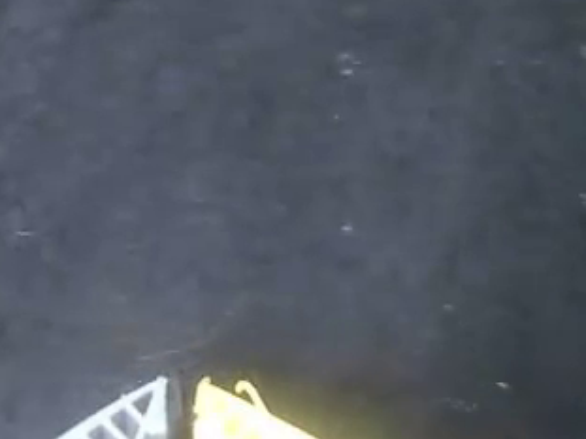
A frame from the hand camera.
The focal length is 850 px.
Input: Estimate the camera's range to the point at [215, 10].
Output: Looks like 142 mm.
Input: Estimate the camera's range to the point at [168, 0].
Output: Looks like 141 mm.
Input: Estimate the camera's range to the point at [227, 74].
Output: Looks like 140 mm.
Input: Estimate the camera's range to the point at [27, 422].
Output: Looks like 128 mm.
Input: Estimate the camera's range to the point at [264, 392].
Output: Looks like 129 mm.
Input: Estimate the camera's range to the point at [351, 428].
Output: Looks like 124 mm.
